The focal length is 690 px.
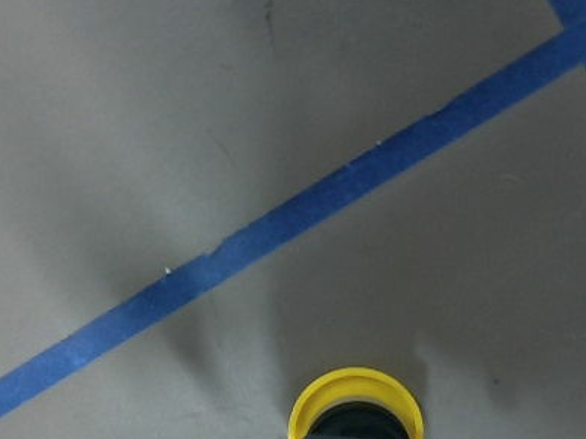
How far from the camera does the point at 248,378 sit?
197 mm

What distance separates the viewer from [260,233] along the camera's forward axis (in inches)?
7.58

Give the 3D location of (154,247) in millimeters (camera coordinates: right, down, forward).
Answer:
(-39, 8, 194)

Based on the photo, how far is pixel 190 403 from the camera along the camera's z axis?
19.9cm

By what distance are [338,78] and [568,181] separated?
0.068m

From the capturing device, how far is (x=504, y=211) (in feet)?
0.618

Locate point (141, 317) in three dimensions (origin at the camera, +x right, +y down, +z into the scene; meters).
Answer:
(-0.043, 0.028, 0.197)

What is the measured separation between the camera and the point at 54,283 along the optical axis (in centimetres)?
19.7

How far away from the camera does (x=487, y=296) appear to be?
0.628 feet

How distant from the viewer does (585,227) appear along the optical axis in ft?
0.617

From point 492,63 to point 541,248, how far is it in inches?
2.04

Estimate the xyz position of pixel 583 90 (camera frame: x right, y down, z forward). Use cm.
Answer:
(7.7, -3.4, 18.4)

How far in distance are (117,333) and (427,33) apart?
118 millimetres

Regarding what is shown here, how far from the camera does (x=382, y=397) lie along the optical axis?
19.3cm

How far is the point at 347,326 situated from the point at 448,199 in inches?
1.78

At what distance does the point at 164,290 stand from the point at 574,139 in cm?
12.0

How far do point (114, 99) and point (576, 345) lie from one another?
144 millimetres

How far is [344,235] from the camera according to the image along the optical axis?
0.628ft
